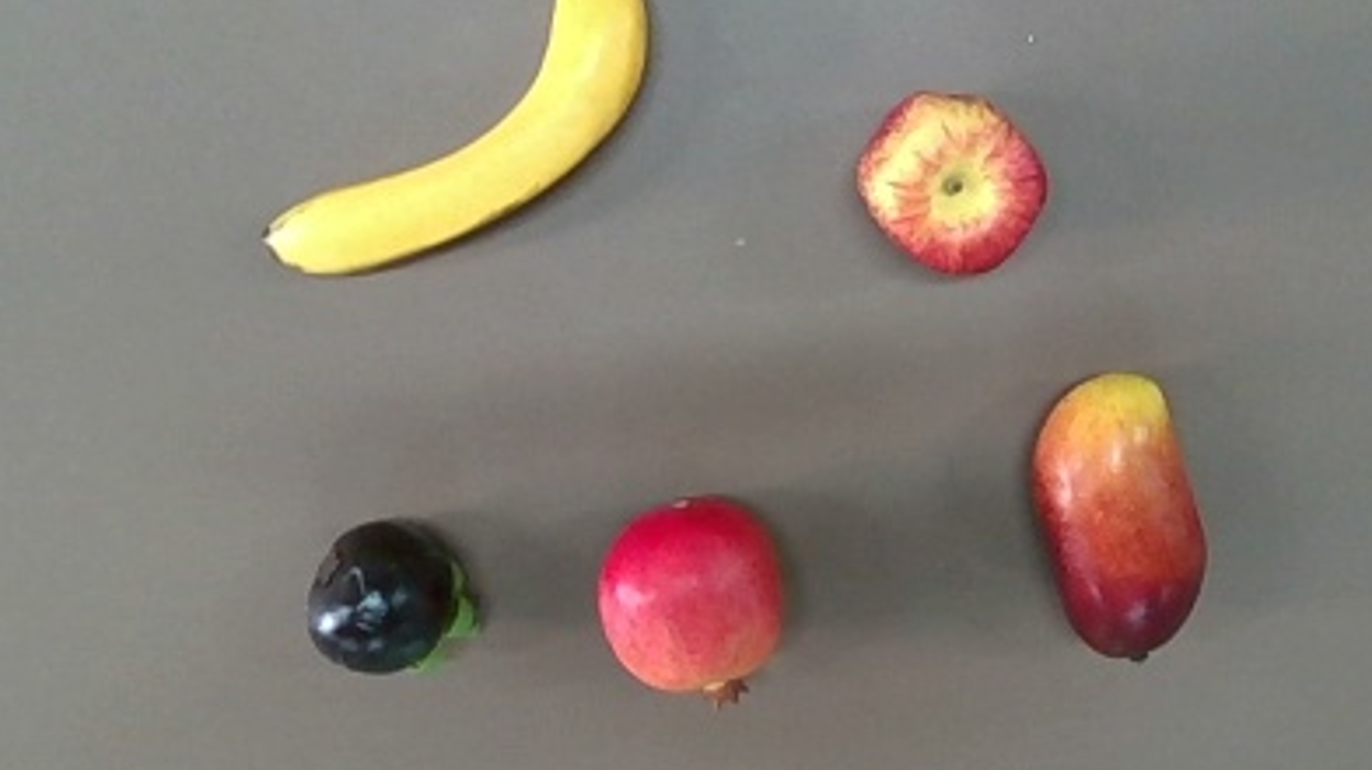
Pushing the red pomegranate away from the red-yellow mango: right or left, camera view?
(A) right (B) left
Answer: B
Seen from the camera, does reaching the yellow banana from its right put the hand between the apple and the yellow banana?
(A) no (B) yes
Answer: B
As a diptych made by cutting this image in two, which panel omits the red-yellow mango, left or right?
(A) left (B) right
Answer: A
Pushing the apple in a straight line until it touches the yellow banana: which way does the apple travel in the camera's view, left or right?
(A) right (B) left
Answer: B
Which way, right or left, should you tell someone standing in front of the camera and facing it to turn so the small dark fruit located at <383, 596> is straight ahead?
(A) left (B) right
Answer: B
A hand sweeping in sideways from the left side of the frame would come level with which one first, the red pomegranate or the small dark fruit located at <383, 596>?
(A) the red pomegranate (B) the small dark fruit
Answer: B
